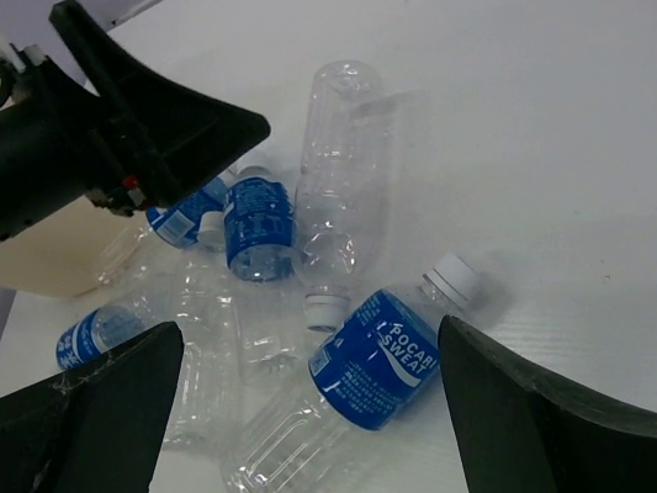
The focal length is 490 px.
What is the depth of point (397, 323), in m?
0.284
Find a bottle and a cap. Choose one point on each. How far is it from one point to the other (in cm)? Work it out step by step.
Bottle: pixel (369, 371), depth ~ 28.3 cm
Cap: pixel (451, 274), depth ~ 30.0 cm
Gap across the image ~ 7.7 cm
Depth gap = 30.0 - 28.3 = 1.7 cm
Total distance = sqrt(gap across the image**2 + depth gap**2) = sqrt(7.7**2 + 1.7**2) = 7.9 cm
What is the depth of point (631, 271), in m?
0.270
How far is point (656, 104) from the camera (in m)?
0.289
